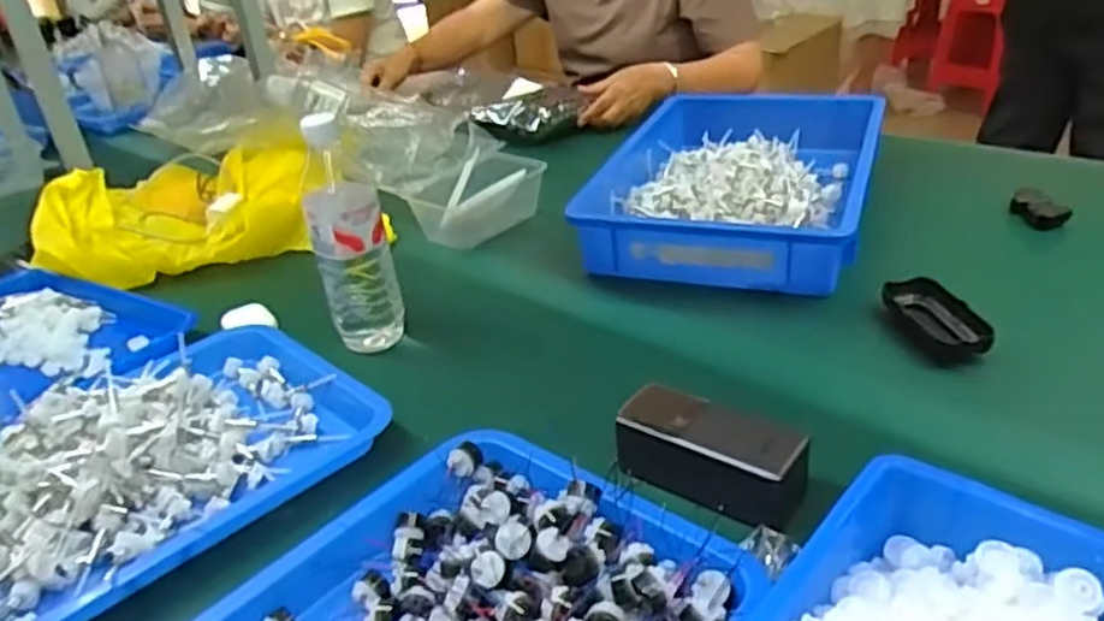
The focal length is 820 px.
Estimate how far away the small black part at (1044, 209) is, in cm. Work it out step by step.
Edge pixels: (1013, 194), (1064, 224)
Physical size: about 6.4 cm
Size in the image = sqrt((1064 - 1013)^2 + (224 - 194)^2) = 59 px
Depth = focal length * physical size / size in the image = 820 * 6.4 / 59 = 88.9 cm
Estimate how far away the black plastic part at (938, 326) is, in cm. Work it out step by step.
Edge pixels: (889, 281), (979, 356)
Physical size: about 10.3 cm
Size in the image = sqrt((979 - 889)^2 + (356 - 281)^2) = 117 px
Depth = focal length * physical size / size in the image = 820 * 10.3 / 117 = 72.2 cm
